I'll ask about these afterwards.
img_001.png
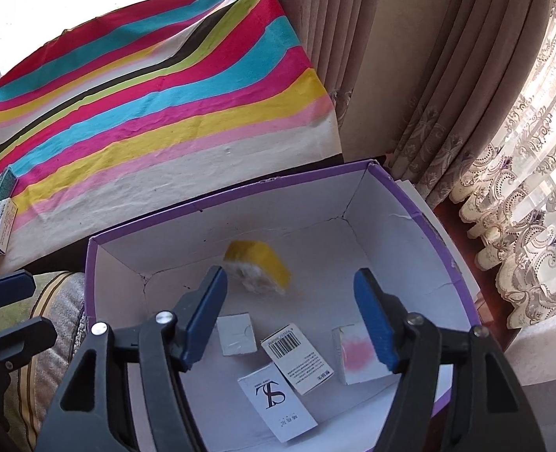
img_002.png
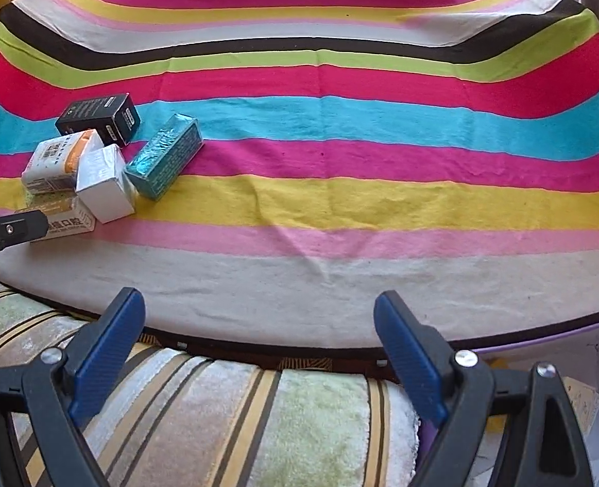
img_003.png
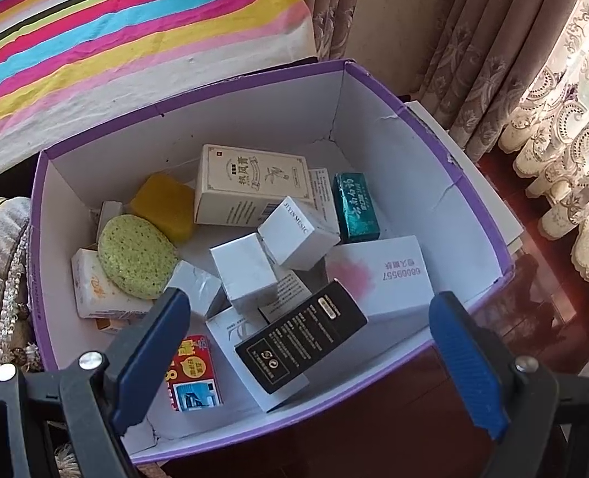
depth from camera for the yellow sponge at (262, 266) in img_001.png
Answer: About 0.220 meters.
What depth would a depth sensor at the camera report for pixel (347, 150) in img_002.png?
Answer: About 0.254 meters.
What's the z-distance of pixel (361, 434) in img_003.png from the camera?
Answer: About 0.745 meters.
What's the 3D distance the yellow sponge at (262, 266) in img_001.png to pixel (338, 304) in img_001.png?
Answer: About 0.114 meters.
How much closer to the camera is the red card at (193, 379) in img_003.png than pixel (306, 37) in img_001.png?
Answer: 0.101 meters.
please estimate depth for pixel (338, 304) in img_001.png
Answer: About 0.270 meters.
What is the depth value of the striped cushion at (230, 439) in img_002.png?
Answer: About 0.122 meters.
